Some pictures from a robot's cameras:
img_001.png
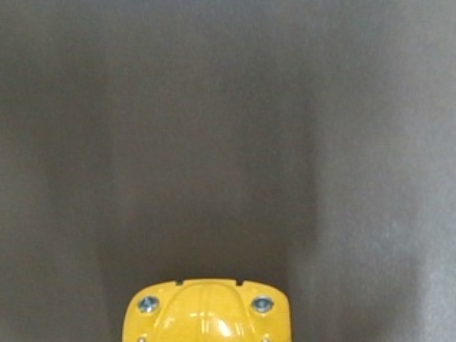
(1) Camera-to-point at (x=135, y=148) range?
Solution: Around 16.1 centimetres.
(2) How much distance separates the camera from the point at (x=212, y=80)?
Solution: It's about 15.8 centimetres away.
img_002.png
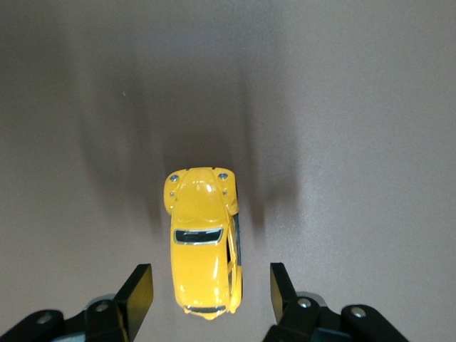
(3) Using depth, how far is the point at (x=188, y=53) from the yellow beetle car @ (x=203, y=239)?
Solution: That's roughly 11.5 centimetres.
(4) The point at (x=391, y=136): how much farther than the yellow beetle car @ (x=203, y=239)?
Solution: Just about 2.7 centimetres.
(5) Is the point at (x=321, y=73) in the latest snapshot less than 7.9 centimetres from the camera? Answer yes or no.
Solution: No
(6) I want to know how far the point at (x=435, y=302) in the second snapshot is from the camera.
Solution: It's about 18.4 centimetres away.
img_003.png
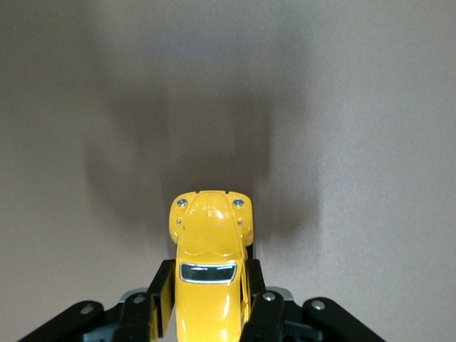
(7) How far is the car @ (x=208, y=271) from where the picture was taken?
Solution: Its depth is about 12.4 centimetres.
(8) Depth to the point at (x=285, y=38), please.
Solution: Around 14.7 centimetres.
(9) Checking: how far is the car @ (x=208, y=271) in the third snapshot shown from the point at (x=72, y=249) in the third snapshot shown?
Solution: approx 10.7 centimetres
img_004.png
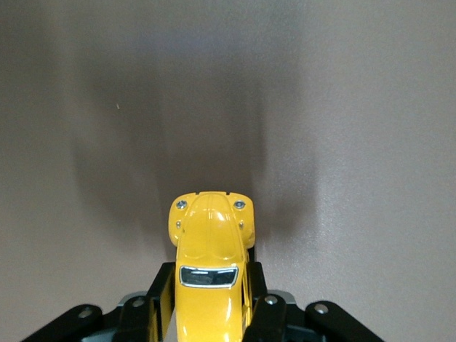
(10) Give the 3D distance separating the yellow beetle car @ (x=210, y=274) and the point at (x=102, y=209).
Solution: The distance is about 8.4 centimetres.
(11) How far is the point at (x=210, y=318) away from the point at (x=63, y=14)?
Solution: My estimate is 17.4 centimetres.
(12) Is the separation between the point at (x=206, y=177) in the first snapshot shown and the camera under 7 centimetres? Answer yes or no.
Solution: No
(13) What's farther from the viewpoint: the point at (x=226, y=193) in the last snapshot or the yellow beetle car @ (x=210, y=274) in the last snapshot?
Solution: The point at (x=226, y=193) in the last snapshot.
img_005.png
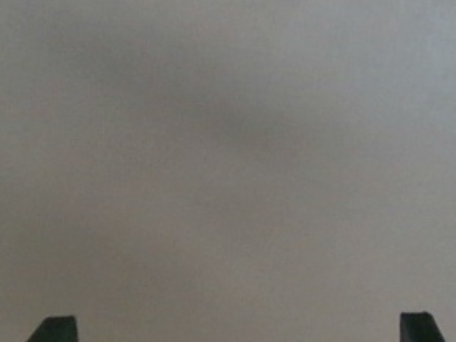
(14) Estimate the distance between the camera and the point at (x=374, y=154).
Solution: Somewhere near 60.3 centimetres.
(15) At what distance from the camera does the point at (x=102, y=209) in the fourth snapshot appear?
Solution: Roughly 17.1 centimetres.
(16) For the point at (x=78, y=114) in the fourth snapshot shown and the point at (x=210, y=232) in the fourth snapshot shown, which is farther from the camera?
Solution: The point at (x=78, y=114) in the fourth snapshot shown is the more distant one.
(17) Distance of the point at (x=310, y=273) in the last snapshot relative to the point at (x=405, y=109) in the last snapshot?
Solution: About 18.5 centimetres apart.
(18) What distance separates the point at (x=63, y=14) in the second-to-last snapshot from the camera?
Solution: Close to 15.3 centimetres.
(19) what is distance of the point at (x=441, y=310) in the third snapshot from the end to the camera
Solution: 15.7 centimetres from the camera.
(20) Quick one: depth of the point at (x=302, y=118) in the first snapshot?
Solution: The camera is 15.5 centimetres from the point at (x=302, y=118) in the first snapshot.
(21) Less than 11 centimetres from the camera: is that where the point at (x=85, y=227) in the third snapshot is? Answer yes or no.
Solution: No
